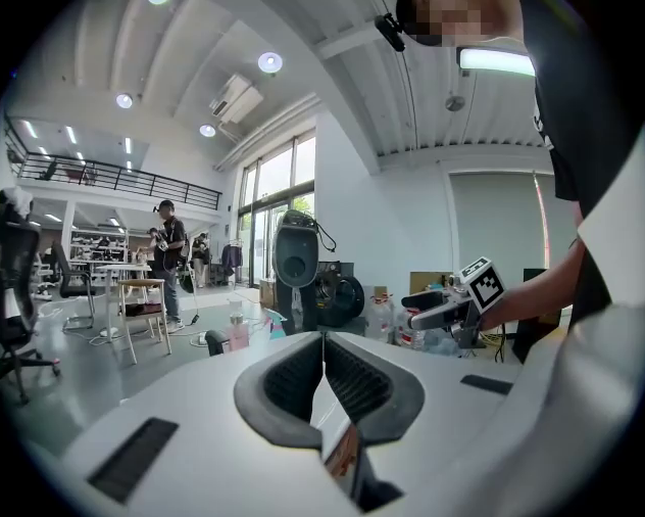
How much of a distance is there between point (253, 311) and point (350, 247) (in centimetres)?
212.4

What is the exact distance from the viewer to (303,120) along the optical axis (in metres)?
3.585

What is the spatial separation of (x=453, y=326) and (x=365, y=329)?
1.851 m

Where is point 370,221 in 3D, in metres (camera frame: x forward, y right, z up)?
(2.652, 0.865, 0.667)

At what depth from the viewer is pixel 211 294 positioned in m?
3.453

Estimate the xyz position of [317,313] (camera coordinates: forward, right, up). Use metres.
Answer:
(2.165, -0.067, -0.791)

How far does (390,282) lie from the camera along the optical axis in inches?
97.20

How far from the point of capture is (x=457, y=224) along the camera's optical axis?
6.431 ft

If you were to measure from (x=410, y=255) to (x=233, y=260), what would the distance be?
4.951 metres

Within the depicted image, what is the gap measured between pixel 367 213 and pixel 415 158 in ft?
4.250

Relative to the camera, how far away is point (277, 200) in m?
4.237

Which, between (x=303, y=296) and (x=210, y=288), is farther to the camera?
(x=210, y=288)

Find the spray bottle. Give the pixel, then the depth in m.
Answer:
(275, 326), 0.544 m

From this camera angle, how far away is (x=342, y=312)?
1.860m

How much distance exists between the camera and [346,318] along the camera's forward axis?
2.001 meters

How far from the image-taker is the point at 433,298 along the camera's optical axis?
27.8 centimetres

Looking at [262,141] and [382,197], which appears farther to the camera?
[262,141]

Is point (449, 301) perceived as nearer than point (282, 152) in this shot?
Yes
